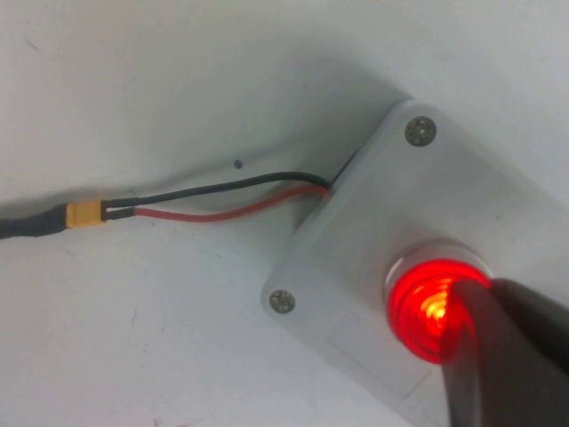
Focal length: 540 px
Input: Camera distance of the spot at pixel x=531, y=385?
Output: 8.0 cm from the camera.
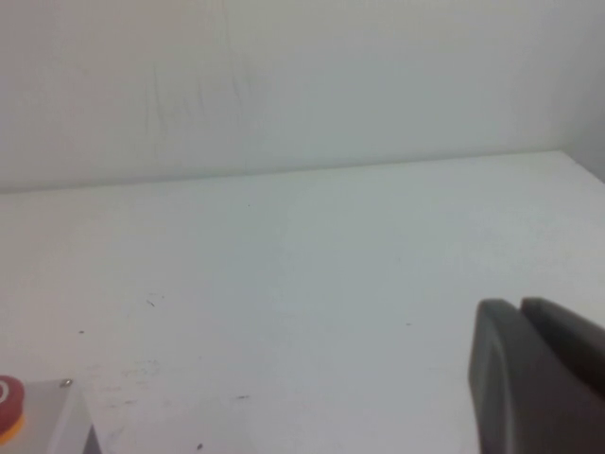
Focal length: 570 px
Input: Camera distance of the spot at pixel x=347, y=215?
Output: 62.5 cm from the camera.
